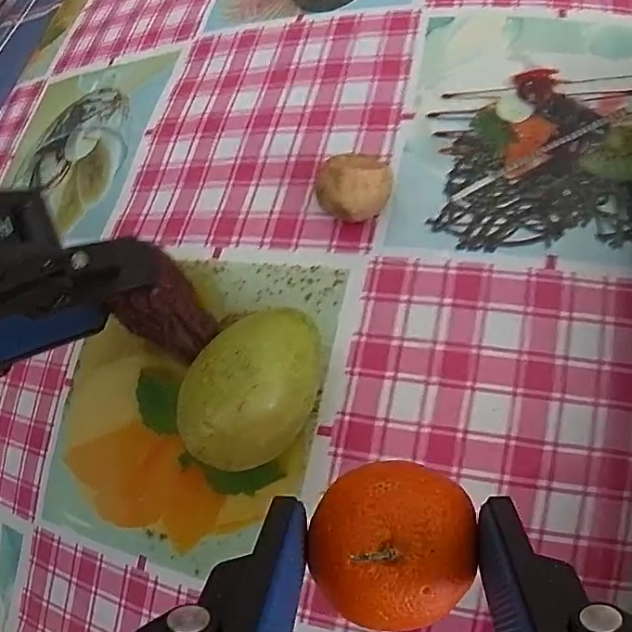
A gripper closing on the small brown round fruit needs an opening of about 2.5 cm.
Comparing the date and the orange mandarin, the more distant object is the date.
The straight-line distance between the orange mandarin seen at (391, 547) and the small brown round fruit seen at (354, 185) is 12.0 cm.
